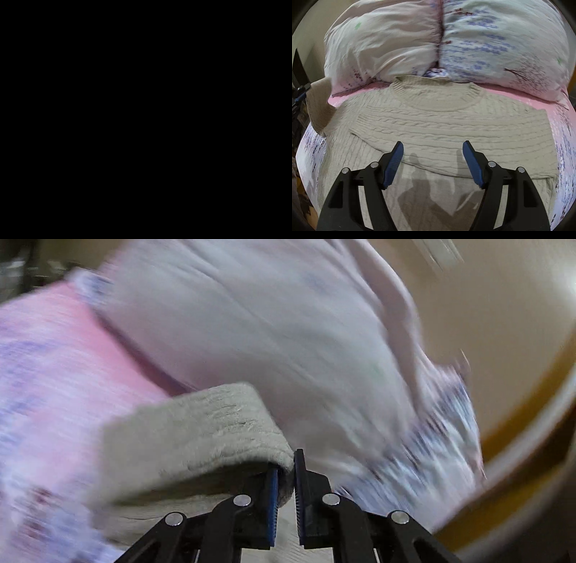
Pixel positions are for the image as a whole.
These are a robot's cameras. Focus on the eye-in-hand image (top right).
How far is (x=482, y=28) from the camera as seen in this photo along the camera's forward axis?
14.6 centimetres

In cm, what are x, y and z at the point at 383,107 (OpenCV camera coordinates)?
(-10.9, -1.9, 21.9)

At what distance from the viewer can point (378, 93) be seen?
257 mm

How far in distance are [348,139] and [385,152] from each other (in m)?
0.10

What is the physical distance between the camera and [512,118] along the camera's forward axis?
16.0 centimetres

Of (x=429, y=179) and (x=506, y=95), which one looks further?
(x=506, y=95)

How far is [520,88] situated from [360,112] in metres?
0.39

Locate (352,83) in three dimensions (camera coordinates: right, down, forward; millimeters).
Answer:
(-273, -112, 280)

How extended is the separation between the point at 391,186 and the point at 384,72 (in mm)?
254

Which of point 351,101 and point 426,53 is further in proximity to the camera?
point 351,101

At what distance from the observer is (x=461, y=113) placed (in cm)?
18.6

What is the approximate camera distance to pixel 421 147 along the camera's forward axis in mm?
153

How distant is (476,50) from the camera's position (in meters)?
0.18

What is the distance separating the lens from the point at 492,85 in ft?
0.73

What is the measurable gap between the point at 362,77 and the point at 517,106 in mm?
416

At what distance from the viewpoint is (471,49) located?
7.21 inches

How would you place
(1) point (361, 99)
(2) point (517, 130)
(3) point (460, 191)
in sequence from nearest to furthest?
(3) point (460, 191)
(2) point (517, 130)
(1) point (361, 99)
